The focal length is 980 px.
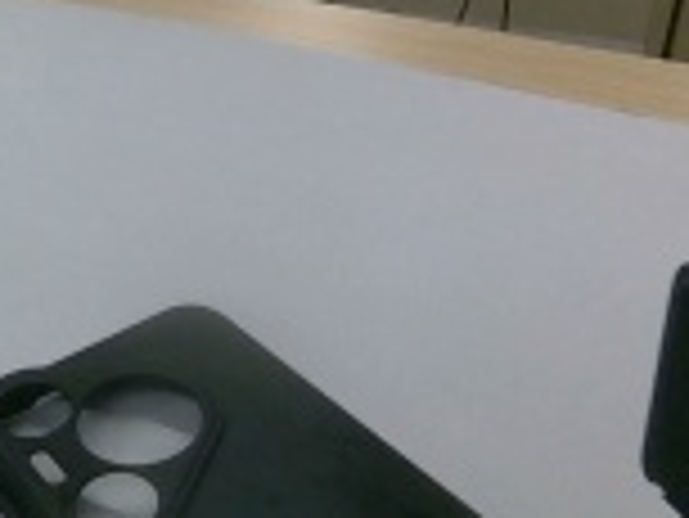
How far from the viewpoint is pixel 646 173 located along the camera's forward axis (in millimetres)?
346

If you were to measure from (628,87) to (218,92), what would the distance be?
17.9 cm

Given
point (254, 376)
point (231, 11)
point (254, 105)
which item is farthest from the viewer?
point (231, 11)

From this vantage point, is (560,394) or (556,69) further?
(556,69)

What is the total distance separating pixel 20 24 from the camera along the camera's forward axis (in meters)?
0.443

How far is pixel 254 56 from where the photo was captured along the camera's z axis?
0.416m

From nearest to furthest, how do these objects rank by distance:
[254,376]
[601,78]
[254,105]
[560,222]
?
[254,376], [560,222], [254,105], [601,78]

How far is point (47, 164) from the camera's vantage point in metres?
0.338

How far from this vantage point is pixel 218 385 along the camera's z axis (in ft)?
0.766

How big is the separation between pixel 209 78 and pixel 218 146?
0.188 ft

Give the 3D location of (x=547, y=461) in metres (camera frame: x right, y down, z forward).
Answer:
(0.044, 0.046, 0.237)

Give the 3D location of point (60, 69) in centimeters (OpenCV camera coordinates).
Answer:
(-12.1, -8.1, 40.3)

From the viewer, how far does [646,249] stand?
1.013 feet

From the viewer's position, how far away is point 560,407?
25.2 centimetres

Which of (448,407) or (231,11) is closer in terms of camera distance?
(448,407)

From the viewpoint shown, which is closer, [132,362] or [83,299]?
[132,362]

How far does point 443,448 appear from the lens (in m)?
0.238

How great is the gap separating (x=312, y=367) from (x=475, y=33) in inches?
11.06

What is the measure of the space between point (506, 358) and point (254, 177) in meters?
0.112

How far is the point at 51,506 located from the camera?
198mm

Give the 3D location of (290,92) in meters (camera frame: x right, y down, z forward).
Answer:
(-0.022, -0.066, 0.388)

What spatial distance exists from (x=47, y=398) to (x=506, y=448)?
0.108 m

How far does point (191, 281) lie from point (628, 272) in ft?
0.404
